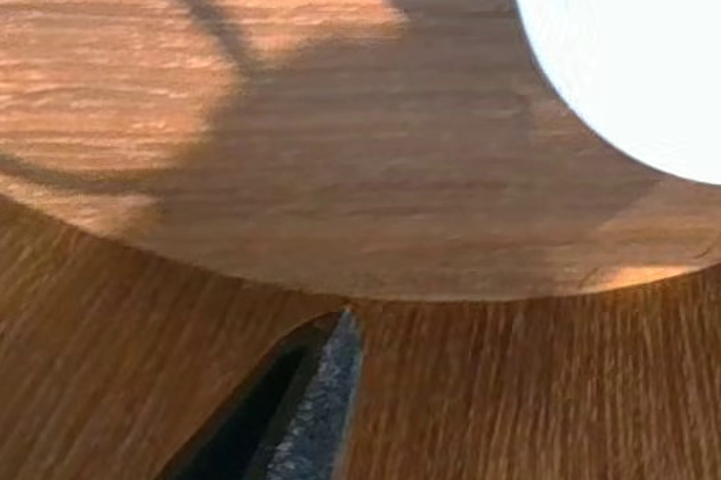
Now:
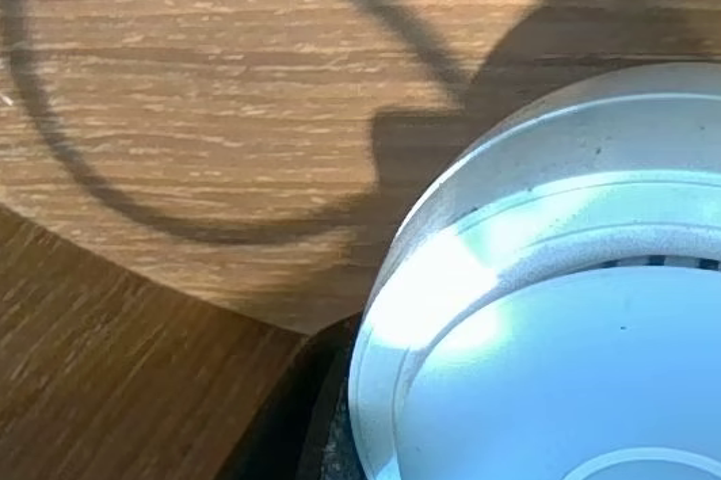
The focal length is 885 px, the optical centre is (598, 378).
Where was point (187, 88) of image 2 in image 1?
[133, 42]
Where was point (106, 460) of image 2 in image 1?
[75, 397]
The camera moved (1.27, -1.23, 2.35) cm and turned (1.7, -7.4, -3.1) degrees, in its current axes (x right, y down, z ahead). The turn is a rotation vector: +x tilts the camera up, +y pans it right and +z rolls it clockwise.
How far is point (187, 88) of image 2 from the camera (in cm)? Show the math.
Match in image 1: (133, 42)
Lens distortion: small
With the camera's turn undone = (133, 42) rotated by (-1.7, 7.4, 3.1) degrees = (291, 69)
Shift in x = 291 - 187 = 104 px
Pixels from centre = 291 - 598 = -307 px
Depth = (focal length * move right - pixels from centre * move ahead) / shift = (885 * 1.27 - (-307) * 2.35) / 104 = (1123.95 - (-721.45)) / 104 = 1845.4 / 104 = 17.7 cm
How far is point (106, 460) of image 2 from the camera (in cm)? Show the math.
Match in image 1: (75, 397)
Lens distortion: small
With the camera's turn undone = (75, 397) rotated by (-1.7, 7.4, 3.1) degrees = (218, 398)
Shift in x = 218 - 106 = 112 px
Pixels from centre = 218 - 598 = -380 px
Depth = (focal length * move right - pixels from centre * move ahead) / shift = (885 * 1.27 - (-380) * 2.35) / 112 = (1123.95 - (-893)) / 112 = 2016.95 / 112 = 18.0 cm
